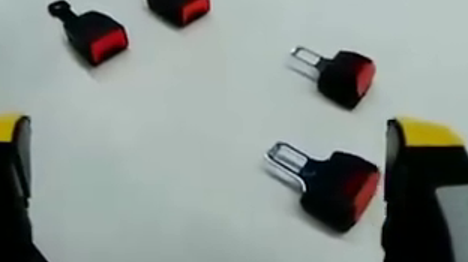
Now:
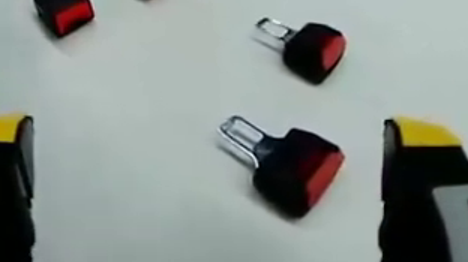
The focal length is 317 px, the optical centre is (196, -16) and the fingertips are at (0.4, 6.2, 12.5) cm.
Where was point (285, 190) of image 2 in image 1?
[333, 210]
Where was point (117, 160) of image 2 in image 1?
[165, 187]
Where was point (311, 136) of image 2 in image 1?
[353, 158]
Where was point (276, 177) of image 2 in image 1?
[324, 198]
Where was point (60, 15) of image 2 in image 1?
[95, 44]
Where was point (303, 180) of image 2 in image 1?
[349, 199]
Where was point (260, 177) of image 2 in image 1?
[307, 198]
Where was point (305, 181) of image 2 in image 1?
[350, 201]
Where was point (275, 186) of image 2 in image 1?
[322, 206]
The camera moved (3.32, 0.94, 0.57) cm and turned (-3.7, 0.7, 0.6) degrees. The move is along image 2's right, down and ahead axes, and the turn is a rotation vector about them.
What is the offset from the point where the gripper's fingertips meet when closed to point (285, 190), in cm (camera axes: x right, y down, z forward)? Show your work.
Match in image 1: (333, 210)
Lens distortion: too large to triangulate
Depth ≈ 15.5 cm
Right of the camera ≈ 5.4 cm
Down from the camera ≈ 12.4 cm
From the fingertips = (right, down, depth) − fingertips = (5.4, 12.4, 15.5) − (0.4, 6.2, 12.5) = (5.0, 6.2, 3.0) cm
Between the fingers? no
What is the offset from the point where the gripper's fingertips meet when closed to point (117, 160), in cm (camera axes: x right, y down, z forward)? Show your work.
Match in image 1: (165, 187)
Lens distortion: too large to triangulate
Depth ≈ 19.6 cm
Right of the camera ≈ -5.6 cm
Down from the camera ≈ 12.6 cm
From the fingertips = (right, down, depth) − fingertips = (-5.6, 12.6, 19.6) − (0.4, 6.2, 12.5) = (-6.0, 6.4, 7.1) cm
Between the fingers? no
